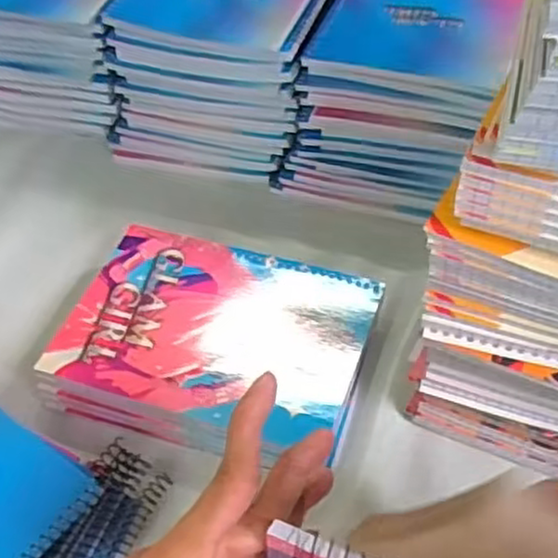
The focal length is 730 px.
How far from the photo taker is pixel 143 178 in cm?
64.8

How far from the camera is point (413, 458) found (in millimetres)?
462

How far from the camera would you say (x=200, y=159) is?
0.66 metres

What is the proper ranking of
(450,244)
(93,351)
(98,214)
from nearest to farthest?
(450,244) → (93,351) → (98,214)

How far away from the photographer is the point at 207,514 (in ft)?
0.86

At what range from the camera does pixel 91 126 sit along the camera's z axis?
68.2 centimetres

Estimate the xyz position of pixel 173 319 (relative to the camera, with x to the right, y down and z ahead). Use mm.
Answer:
(-74, 29, 502)

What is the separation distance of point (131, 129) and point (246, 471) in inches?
18.19

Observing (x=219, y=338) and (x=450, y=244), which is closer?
(x=450, y=244)

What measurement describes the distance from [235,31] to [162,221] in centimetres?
15.7

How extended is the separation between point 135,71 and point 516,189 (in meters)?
0.39

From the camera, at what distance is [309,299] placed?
0.51 m

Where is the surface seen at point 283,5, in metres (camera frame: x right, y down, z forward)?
(0.002, -0.216, 0.610)

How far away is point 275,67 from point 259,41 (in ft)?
0.08

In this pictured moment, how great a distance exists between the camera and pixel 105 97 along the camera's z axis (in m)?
0.65

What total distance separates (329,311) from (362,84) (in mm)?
190

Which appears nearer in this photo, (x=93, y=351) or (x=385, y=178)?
(x=93, y=351)

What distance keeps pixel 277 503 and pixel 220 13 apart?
1.443 feet

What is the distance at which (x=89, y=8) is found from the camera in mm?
614

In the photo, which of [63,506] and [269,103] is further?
[269,103]

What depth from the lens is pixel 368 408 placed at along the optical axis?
0.48 metres

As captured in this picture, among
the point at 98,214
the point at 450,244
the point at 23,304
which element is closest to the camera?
the point at 450,244

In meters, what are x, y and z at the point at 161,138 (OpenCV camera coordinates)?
(-0.106, -0.124, 0.663)
